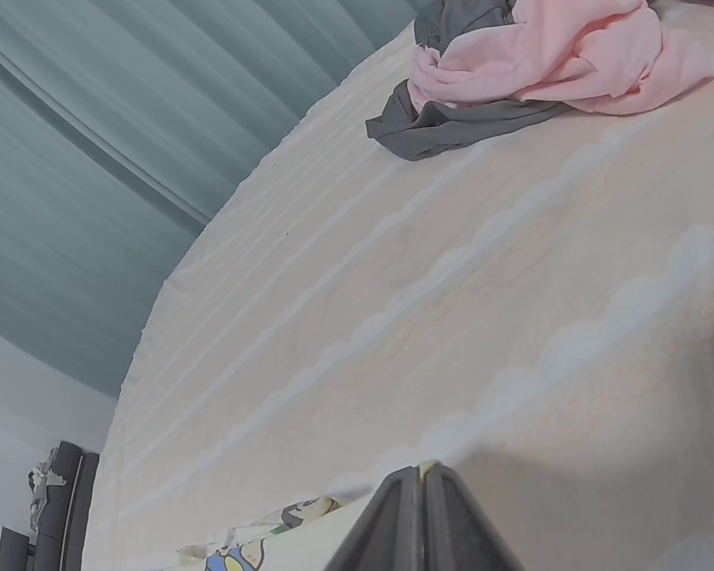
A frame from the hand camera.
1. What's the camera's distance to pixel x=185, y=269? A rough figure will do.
99cm.
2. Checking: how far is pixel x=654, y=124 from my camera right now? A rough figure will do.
11cm.
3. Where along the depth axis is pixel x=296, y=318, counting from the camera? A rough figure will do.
25cm.
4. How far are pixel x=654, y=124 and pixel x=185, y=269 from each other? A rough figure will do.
111cm.
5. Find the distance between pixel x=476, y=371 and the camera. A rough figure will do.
12cm.
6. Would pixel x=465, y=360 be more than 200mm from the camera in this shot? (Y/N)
N.
